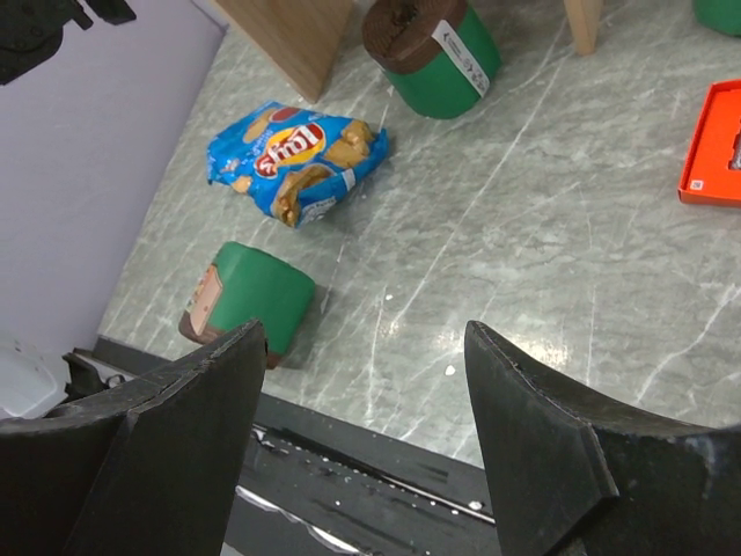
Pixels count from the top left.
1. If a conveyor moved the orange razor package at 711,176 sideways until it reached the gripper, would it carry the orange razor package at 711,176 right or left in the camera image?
Left.
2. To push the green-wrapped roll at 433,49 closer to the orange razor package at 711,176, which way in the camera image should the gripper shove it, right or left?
Right.
